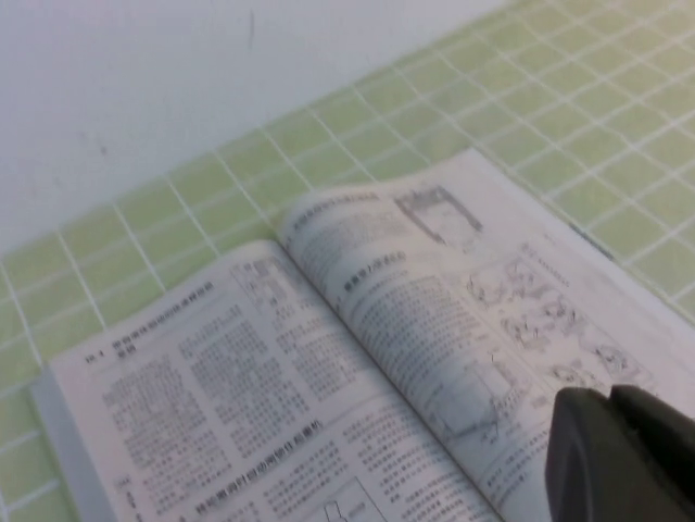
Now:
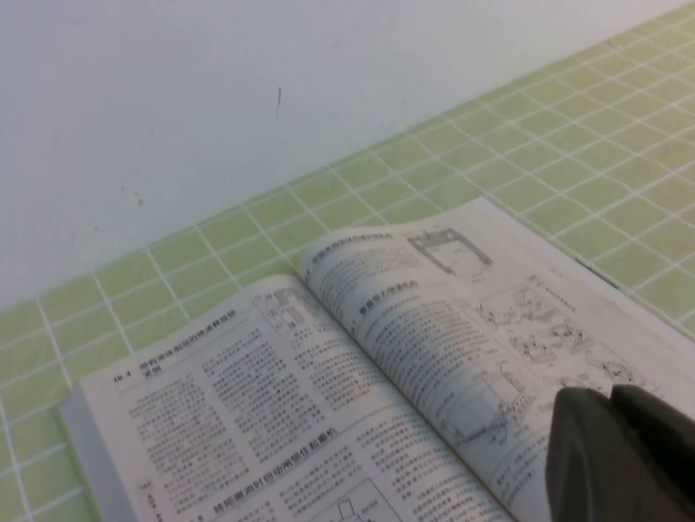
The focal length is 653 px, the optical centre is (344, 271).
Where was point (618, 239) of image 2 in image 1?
[614, 201]
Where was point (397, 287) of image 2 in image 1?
[384, 260]
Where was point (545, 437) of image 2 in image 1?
[539, 438]
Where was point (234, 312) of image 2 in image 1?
[211, 285]
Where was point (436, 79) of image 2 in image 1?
[425, 9]
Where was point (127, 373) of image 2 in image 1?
[99, 353]
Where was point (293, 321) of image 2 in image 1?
[274, 296]
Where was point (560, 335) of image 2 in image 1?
[553, 315]
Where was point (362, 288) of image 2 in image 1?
[347, 261]
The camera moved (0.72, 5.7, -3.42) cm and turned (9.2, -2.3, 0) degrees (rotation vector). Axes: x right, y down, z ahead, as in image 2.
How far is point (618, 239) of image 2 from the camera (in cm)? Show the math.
Match in image 1: (614, 201)
Lens distortion: small
Without the rotation = (614, 201) rotated by (-9.2, 2.3, 0) degrees = (644, 306)
Parallax in y = 306 - 239 = 67 px
Pixels from centre = 306 - 271 = 35 px
Depth = (focal length * move down - pixels from centre * move ahead) / parallax = (653 * 5.7 - 35 * (-3.42)) / 67 = (3722.1 - (-119.7)) / 67 = 3841.8 / 67 = 57.3 cm
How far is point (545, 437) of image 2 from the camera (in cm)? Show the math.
Match in image 1: (539, 438)
Lens distortion: small
Without the rotation = (539, 438) rotated by (-9.2, 2.3, 0) degrees = (580, 559)
Parallax in y = 559 - 437 = 122 px
Pixels from centre = 559 - 271 = 288 px
Depth = (focal length * move down - pixels from centre * move ahead) / parallax = (653 * 5.7 - 288 * (-3.42)) / 122 = (3722.1 - (-984.96)) / 122 = 4707.06 / 122 = 38.6 cm
